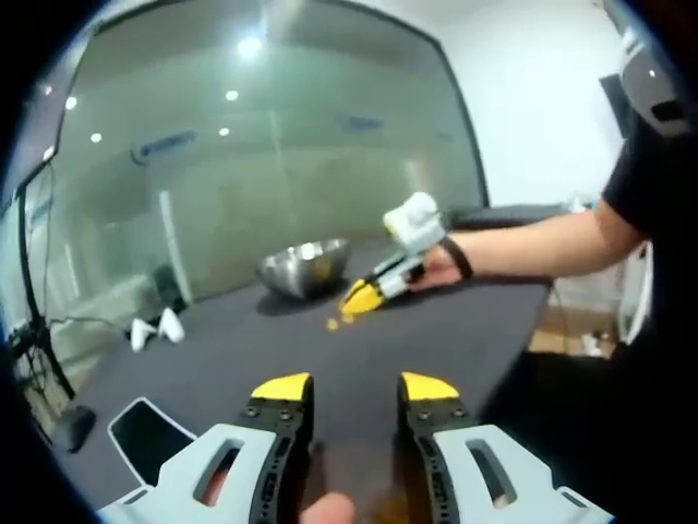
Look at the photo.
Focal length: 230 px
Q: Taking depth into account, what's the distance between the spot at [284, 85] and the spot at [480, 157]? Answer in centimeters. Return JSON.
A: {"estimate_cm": 139.7}
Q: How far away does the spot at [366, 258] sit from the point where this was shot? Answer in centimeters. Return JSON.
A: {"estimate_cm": 68.9}
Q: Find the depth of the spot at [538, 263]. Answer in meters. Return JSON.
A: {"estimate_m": 0.269}
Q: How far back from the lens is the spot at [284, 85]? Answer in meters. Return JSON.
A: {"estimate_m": 0.659}
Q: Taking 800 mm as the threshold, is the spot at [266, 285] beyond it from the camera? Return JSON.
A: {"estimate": false}
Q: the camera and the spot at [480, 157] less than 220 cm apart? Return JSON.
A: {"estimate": true}
